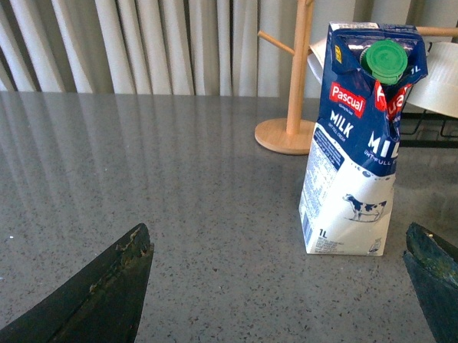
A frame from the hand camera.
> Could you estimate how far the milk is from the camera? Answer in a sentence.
The milk appears at a camera distance of 233 mm.
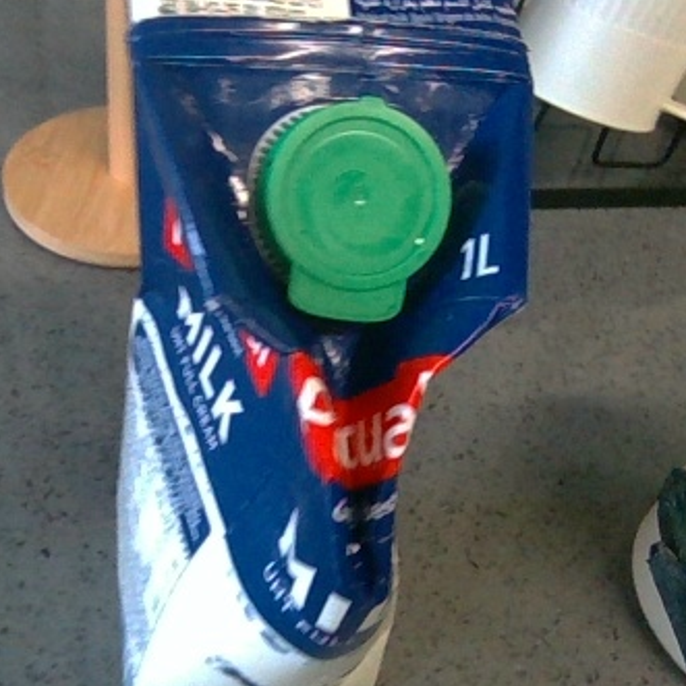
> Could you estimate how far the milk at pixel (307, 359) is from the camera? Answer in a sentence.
The milk at pixel (307, 359) appears at a camera distance of 120 mm.
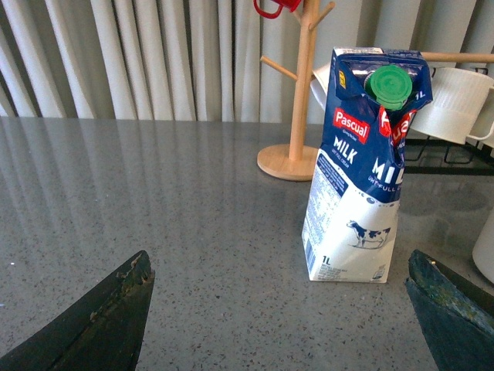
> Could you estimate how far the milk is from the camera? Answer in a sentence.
The milk appears at a camera distance of 234 mm.
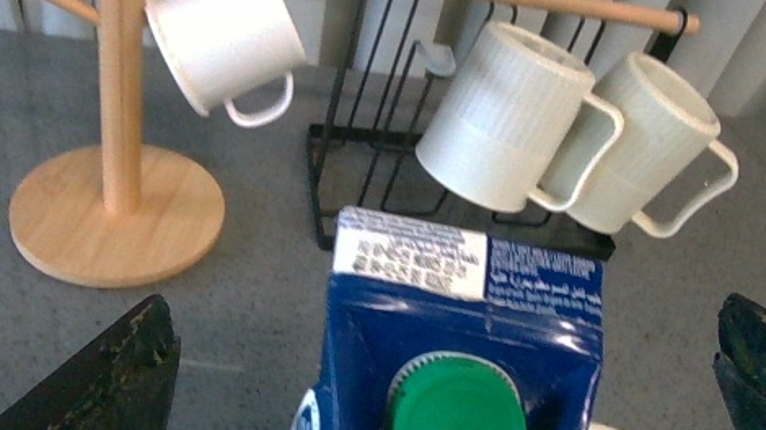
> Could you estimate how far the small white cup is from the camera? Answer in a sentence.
The small white cup appears at a camera distance of 336 mm.
